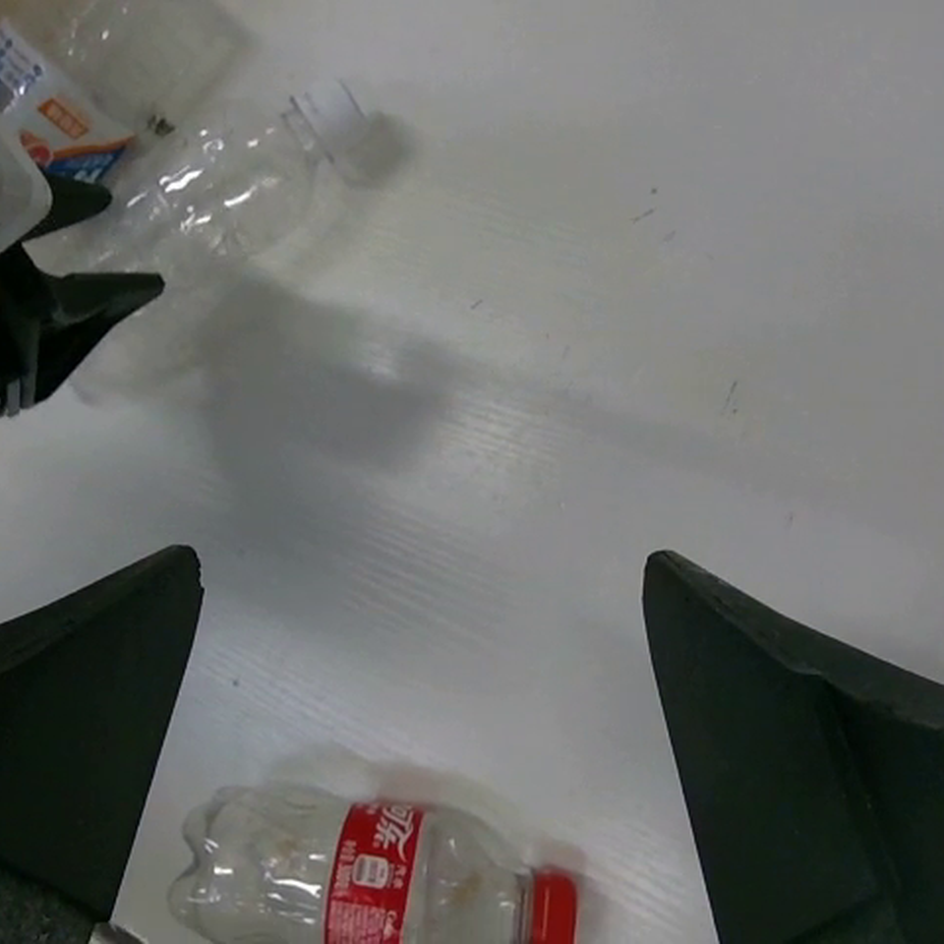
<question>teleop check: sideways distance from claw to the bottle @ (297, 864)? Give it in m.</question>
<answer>left: 0.053</answer>
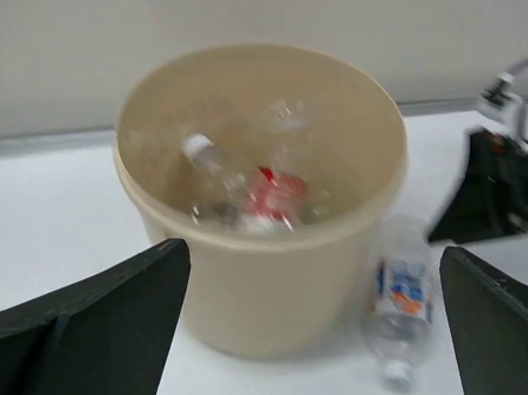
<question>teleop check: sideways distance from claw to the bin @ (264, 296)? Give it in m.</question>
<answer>left: 0.046</answer>
